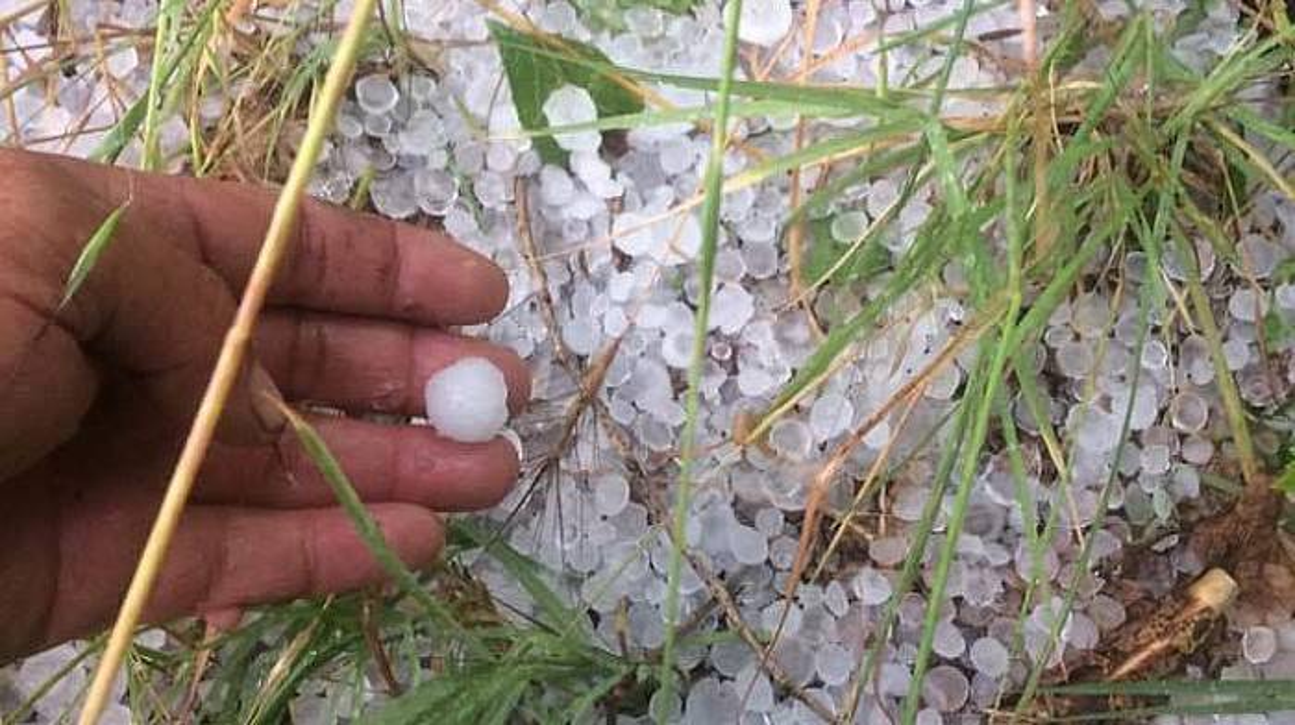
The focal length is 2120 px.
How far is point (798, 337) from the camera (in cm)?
51.2
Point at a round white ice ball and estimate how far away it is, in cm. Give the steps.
Pixel: (468, 400)
Endpoints: (446, 437), (489, 361)
Size in the image = √((489 − 446)² + (437 − 361)²) = 87 px
Real size ≈ 2.0 cm
Distance = focal length × real size ÷ size in the image = 2120 × 2.0 ÷ 87 = 48.7 cm
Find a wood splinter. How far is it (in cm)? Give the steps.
Pixel: (1171, 629)
Endpoints: (1105, 679), (1234, 579)
Size in the image = √((1234 − 1105)² + (679 − 579)²) = 163 px
Real size ≈ 3.8 cm
Distance = focal length × real size ÷ size in the image = 2120 × 3.8 ÷ 163 = 49.4 cm
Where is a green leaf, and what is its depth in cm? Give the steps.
Pixel: (555, 73)
Endpoints: (491, 32), (637, 111)
Size in the image = √((637 − 491)² + (111 − 32)²) = 166 px
Real size ≈ 4.0 cm
Distance = focal length × real size ÷ size in the image = 2120 × 4.0 ÷ 166 = 51.1 cm
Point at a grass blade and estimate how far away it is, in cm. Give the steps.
Pixel: (91, 256)
Endpoints: (54, 315), (126, 200)
Size in the image = √((126 − 54)² + (315 − 200)²) = 136 px
Real size ≈ 2.5 cm
Distance = focal length × real size ÷ size in the image = 2120 × 2.5 ÷ 136 = 39.0 cm
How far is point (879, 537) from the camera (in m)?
0.501
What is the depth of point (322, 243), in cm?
48.3
